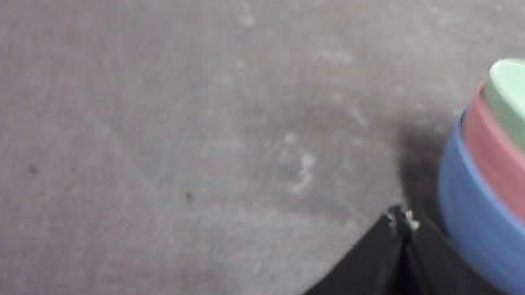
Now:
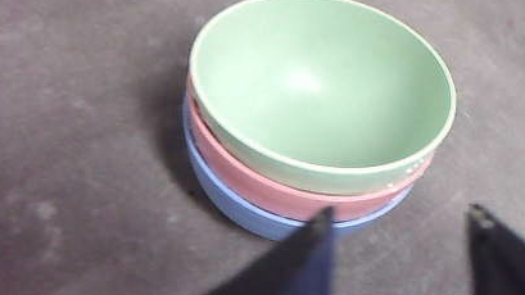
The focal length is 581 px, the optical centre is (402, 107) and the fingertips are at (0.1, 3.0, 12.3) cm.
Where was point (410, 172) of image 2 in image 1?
out of view
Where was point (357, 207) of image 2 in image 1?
out of view
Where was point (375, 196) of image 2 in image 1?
out of view
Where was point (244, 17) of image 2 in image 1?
out of view
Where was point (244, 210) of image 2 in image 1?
[485, 211]
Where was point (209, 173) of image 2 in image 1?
[470, 166]
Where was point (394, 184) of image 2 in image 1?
out of view
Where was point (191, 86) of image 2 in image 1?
[485, 87]
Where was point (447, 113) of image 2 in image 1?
out of view
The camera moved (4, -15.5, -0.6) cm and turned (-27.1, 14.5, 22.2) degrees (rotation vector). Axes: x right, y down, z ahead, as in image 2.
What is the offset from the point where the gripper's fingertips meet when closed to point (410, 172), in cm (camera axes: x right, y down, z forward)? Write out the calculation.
Same point in image 1: out of view, so can't triangulate
Depth ≈ 30.9 cm
Right of the camera = (x − centre x) × depth / focal length = (410 − 402) × 30.9 / 581 = 0.4 cm
Down from the camera = (y − centre y) × depth / focal length = (172 − 107) × 30.9 / 581 = 3.5 cm
From the fingertips = (right, down, depth) − fingertips = (0.4, 3.5, 30.9) − (0.1, 3.0, 12.3) = (0.3, 0.5, 18.6) cm
Between the fingers? no
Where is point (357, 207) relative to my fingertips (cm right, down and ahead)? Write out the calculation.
Same point in image 1: out of view, so can't triangulate
Depth ≈ 30.8 cm
Right of the camera = (x − centre x) × depth / focal length = (357 − 402) × 30.8 / 581 = -2.4 cm
Down from the camera = (y − centre y) × depth / focal length = (207 − 107) × 30.8 / 581 = 5.3 cm
From the fingertips = (right, down, depth) − fingertips = (-2.4, 5.3, 30.8) − (0.1, 3.0, 12.3) = (-2.5, 2.3, 18.5) cm
Between the fingers? no
